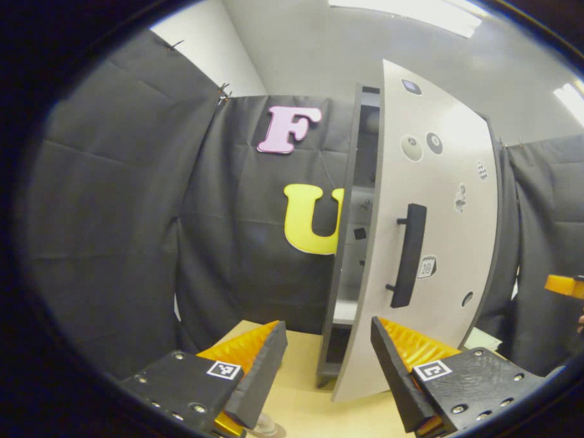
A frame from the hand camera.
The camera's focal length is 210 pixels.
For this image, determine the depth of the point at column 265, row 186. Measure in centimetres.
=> 87.7 centimetres, roughly.
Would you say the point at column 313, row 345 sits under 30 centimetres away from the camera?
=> no
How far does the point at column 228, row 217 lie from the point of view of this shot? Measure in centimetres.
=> Looks like 87.3 centimetres.
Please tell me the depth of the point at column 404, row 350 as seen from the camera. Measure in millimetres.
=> 77 millimetres.
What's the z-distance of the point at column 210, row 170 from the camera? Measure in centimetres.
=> The point at column 210, row 170 sits about 90.8 centimetres away.
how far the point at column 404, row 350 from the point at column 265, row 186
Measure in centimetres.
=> Looks like 85.4 centimetres.
